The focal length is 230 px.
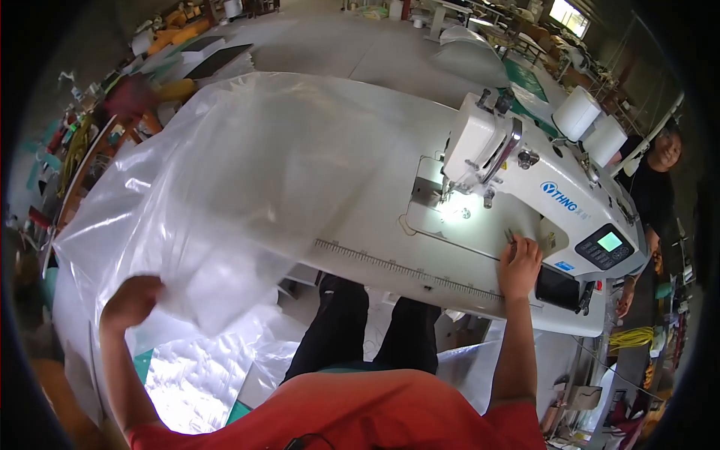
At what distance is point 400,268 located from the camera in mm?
375

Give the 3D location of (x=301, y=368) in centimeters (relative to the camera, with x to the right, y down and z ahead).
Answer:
(-13.2, 32.2, 47.6)

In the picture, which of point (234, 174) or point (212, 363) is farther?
point (212, 363)

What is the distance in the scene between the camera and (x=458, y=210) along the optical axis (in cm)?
41.8

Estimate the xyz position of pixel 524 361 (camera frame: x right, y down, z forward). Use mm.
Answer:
(276, 210, 259)

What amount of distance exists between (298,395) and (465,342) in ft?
2.98

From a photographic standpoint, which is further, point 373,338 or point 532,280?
point 373,338

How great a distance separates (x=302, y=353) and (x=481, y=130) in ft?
1.83

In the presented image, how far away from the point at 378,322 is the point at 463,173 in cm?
84.6

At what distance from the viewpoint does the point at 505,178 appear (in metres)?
0.27

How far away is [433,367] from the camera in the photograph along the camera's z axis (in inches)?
18.61

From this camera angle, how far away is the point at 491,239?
0.40 metres

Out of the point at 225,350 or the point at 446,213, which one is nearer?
the point at 446,213

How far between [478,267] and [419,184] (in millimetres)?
195

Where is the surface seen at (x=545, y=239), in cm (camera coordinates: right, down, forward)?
(39.8, 1.3, 36.4)

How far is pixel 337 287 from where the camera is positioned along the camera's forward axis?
554 millimetres

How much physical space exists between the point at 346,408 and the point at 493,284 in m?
0.33

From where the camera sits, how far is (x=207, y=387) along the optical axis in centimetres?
73.5

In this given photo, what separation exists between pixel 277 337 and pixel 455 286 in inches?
31.38

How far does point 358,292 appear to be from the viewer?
1.880ft

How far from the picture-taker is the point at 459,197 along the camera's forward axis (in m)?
0.43
